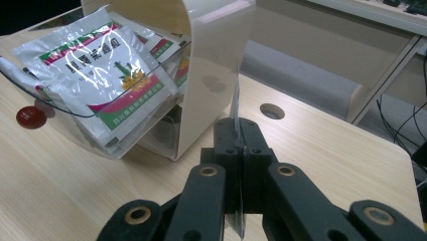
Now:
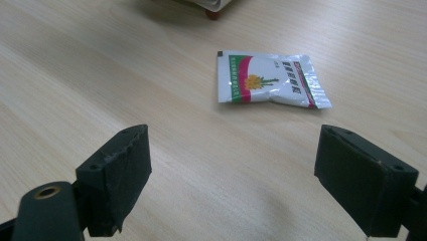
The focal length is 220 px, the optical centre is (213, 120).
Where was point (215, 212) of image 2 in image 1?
out of view
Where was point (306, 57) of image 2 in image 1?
hidden
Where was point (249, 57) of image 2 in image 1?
hidden
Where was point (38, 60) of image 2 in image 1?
[11, 208]
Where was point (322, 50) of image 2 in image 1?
hidden
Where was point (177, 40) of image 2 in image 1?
[139, 185]
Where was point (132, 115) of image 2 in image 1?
out of view
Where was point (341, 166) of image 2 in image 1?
on the gripper
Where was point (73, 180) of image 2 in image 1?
out of view
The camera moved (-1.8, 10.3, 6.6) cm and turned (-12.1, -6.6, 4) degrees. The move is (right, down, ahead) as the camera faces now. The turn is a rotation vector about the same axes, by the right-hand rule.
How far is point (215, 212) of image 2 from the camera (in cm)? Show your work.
In image 1: out of view, so can't triangulate
Estimated depth ≈ 12.0 cm
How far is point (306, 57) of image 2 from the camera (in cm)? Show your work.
In image 1: hidden, so can't triangulate
Estimated depth ≈ 20.3 cm
